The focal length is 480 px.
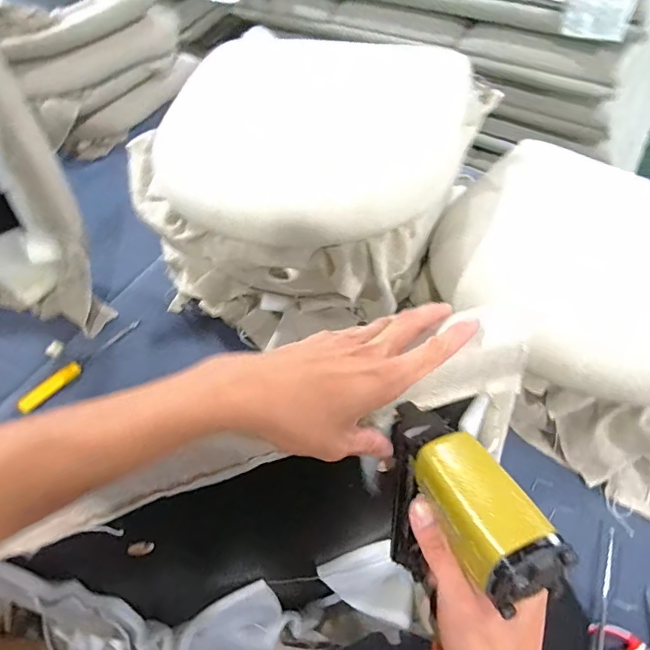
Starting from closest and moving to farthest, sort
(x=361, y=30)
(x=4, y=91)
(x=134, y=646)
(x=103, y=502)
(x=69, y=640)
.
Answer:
(x=103, y=502), (x=134, y=646), (x=4, y=91), (x=69, y=640), (x=361, y=30)

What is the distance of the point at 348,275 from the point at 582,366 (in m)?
0.313

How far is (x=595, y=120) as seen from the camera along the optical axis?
4.090 ft

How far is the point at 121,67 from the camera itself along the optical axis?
46.72 inches

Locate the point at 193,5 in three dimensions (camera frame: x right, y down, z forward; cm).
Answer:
(-43.3, -104.8, 156.0)

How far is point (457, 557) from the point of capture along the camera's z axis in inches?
11.00

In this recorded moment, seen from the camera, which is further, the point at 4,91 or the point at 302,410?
the point at 4,91

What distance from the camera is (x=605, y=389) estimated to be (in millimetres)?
591

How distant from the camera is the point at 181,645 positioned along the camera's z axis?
49.8 cm

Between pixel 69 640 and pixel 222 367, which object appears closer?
pixel 222 367

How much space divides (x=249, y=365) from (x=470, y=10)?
1271mm

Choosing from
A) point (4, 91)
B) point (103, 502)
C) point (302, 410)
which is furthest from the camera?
point (4, 91)

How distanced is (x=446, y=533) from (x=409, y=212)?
1.397 feet

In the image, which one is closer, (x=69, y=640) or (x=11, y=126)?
(x=11, y=126)

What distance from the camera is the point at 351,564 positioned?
1.774ft

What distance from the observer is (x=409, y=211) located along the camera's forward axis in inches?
24.04

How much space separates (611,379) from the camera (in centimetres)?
57.5

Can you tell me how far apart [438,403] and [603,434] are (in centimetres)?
43.3

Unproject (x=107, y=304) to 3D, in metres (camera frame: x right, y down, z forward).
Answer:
(-0.448, -0.043, 0.980)

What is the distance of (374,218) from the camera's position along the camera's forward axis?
586 mm

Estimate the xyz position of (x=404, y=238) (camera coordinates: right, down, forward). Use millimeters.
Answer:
(111, -120, 659)

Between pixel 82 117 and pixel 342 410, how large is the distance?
1.221m

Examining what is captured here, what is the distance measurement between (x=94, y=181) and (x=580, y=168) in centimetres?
107.7
